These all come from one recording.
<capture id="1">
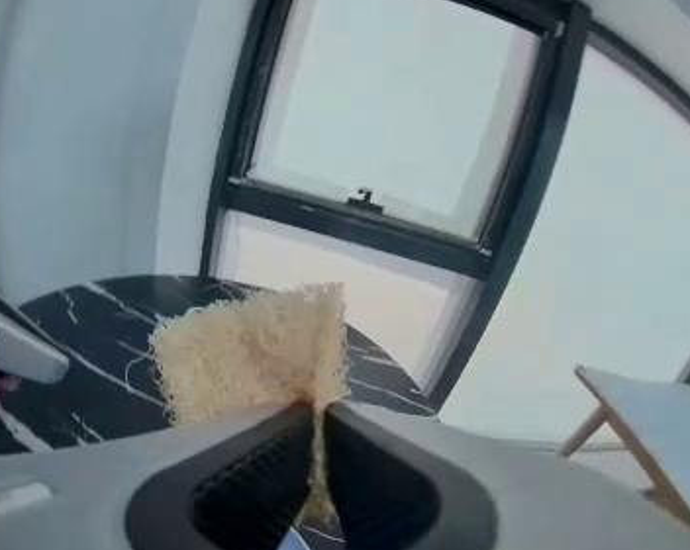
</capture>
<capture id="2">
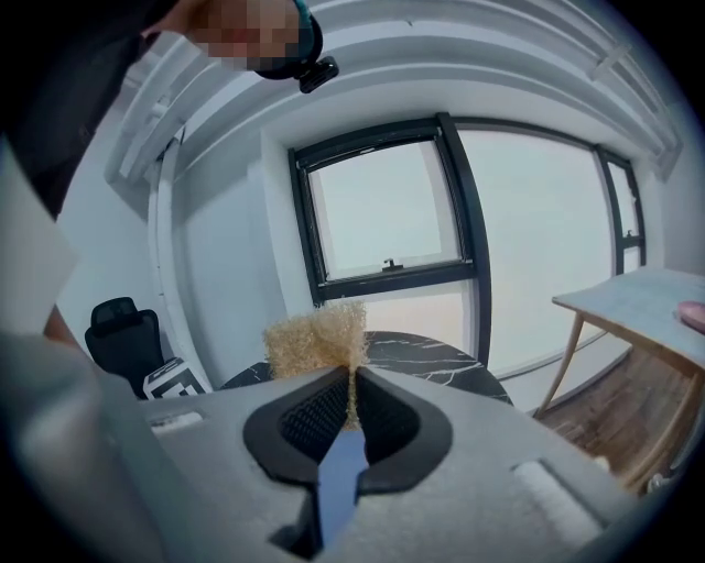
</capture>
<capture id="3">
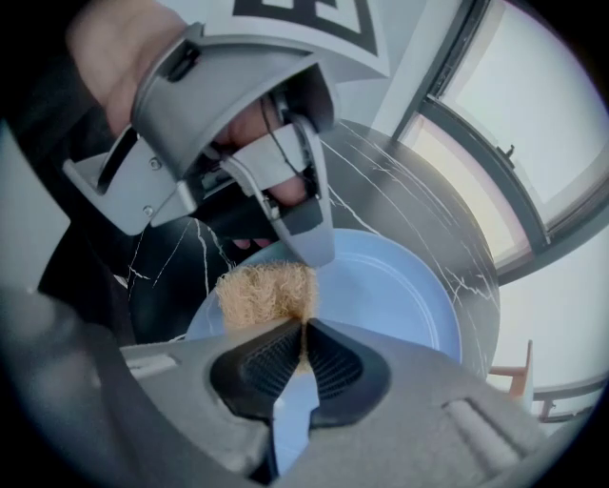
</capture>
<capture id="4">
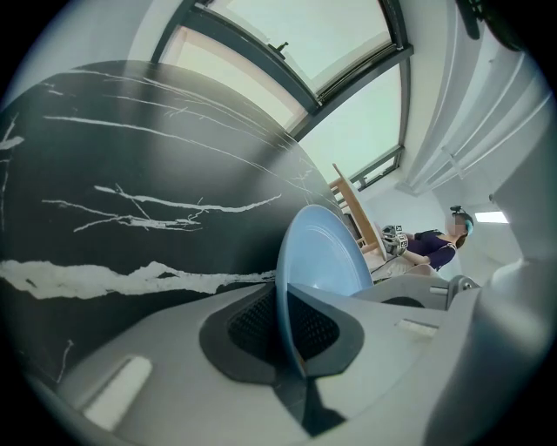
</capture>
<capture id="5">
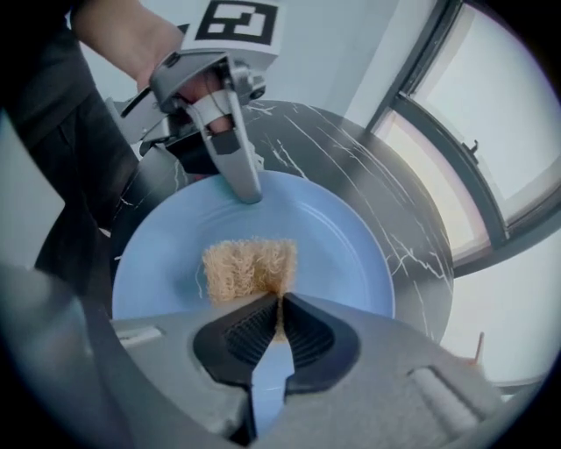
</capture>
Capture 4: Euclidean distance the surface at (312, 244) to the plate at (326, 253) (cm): 3.9
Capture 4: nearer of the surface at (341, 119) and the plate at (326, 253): plate at (326, 253)
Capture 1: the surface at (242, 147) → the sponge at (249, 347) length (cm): 83.9
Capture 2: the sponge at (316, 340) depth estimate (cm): 10.7
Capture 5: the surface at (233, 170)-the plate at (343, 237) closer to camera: surface at (233, 170)
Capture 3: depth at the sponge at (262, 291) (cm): 9.4
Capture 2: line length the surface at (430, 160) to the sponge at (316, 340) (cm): 108.7
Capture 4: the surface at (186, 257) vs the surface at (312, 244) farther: surface at (312, 244)
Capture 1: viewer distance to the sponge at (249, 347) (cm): 10.8
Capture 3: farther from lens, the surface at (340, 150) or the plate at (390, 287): surface at (340, 150)
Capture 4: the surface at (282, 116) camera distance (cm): 74.5
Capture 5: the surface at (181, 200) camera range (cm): 10.7
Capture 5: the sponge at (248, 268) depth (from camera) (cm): 10.9
